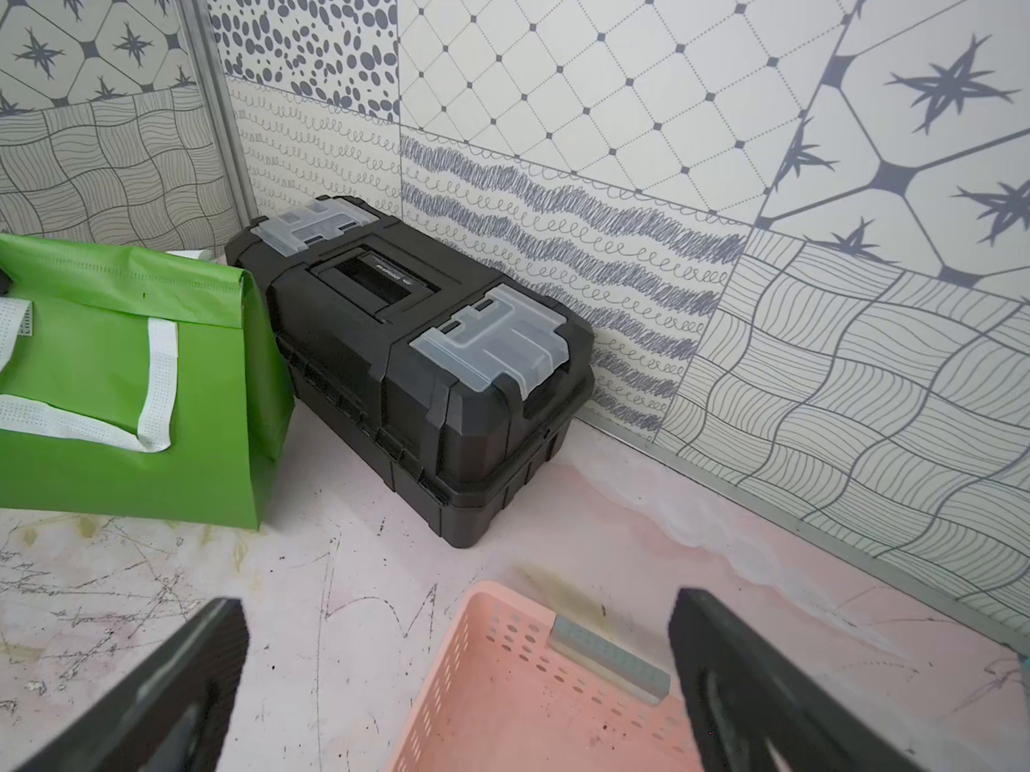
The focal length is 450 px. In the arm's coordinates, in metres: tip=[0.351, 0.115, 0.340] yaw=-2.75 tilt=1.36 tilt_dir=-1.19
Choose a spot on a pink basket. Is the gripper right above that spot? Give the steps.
Pink basket: at (511, 706)
Going straight down, the gripper lands: below the image
Gap right in the image ≈ 0.068 m
Gap up in the image ≈ 0.078 m
Image right, in the arm's axes = (cos(yaw), sin(yaw)) = (cos(-2.75), sin(-2.75)) = (-0.924, -0.382)
Image up, in the arm's axes = (-sin(yaw), cos(yaw)) = (0.382, -0.924)
Move = gap right × image right + gap up × image up = 0.068 × (-0.924, -0.382) + 0.078 × (0.382, -0.924) = (-0.033, -0.098) m
Target = tip + move = (0.351, 0.115) + (-0.033, -0.098) = (0.318, 0.017) m
Length of the move = √((-0.033)² + (-0.098)²) = 0.103 m
Lined up (within 0.02 m)? 0.103 ≥ 0.02, so no
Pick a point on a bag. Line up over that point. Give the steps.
Bag: at (106, 386)
Going straight down, the gripper lands: below the image
Gap right in the image ≈ -0.258 m
Gap up in the image ≈ 0.214 m
Image right, in the arm's axes = (cos(yaw), sin(yaw)) = (cos(-2.75), sin(-2.75)) = (-0.924, -0.382)
Image up, in the arm's axes = (-sin(yaw), cos(yaw)) = (0.382, -0.924)
Move = gap right × image right + gap up × image up = -0.258 × (-0.924, -0.382) + 0.214 × (0.382, -0.924) = (0.320, -0.099) m
Target = tip + move = (0.351, 0.115) + (0.320, -0.099) = (0.671, 0.016) m
Length of the move = √(0.320² + (-0.099)²) = 0.335 m
Lined up already (within 0.02 m)? 0.335 ≥ 0.02, so no
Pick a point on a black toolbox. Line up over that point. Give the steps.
Black toolbox: at (440, 363)
Going straight down, the gripper lands: below the image
Gap right in the image ≈ -0.004 m
Gap up in the image ≈ 0.246 m
Image right, in the arm's axes = (cos(yaw), sin(yaw)) = (cos(-2.75), sin(-2.75)) = (-0.924, -0.382)
Image up, in the arm's axes = (-sin(yaw), cos(yaw)) = (0.382, -0.924)
Move = gap right × image right + gap up × image up = -0.004 × (-0.924, -0.382) + 0.246 × (0.382, -0.924) = (0.098, -0.226) m
Target = tip + move = (0.351, 0.115) + (0.098, -0.226) = (0.449, -0.111) m
Length of the move = √(0.098² + (-0.226)²) = 0.246 m
Lined up already (within 0.02 m)? 0.246 ≥ 0.02, so no
